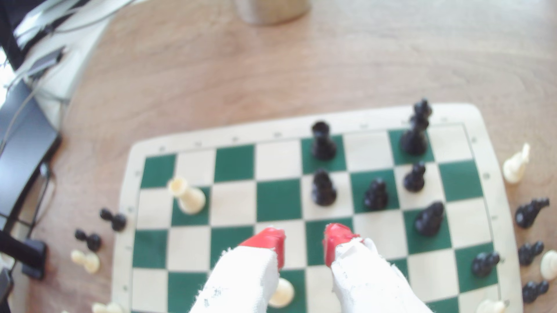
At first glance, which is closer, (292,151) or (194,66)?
(292,151)

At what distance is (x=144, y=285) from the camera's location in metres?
0.256

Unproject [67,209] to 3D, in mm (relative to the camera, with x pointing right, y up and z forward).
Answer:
(-240, -48, 306)

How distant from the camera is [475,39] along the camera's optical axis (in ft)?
1.131

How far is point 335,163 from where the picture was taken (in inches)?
11.39

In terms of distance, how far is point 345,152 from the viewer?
0.293 m

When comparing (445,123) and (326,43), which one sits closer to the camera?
(445,123)

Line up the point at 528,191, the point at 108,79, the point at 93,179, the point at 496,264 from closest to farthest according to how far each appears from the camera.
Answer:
the point at 496,264 < the point at 528,191 < the point at 93,179 < the point at 108,79

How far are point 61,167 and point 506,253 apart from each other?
458 millimetres

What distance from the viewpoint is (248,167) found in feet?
0.979

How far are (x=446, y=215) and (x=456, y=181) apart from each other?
0.032 m

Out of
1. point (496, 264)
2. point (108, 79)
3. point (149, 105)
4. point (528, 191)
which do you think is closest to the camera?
point (496, 264)

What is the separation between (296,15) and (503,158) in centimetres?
27.5

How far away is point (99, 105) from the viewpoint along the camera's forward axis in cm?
37.4

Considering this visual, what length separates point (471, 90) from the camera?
12.14 inches

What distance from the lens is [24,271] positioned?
0.876ft

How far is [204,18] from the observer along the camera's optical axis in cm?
42.2

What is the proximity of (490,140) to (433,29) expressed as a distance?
0.157 m

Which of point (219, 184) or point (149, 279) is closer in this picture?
point (149, 279)

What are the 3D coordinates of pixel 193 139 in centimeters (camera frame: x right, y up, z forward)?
(-9.1, 2.3, 32.2)

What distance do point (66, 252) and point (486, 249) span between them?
0.382 meters

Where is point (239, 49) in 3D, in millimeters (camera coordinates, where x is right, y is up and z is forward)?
(-59, 127, 377)

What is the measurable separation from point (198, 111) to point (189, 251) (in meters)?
0.141
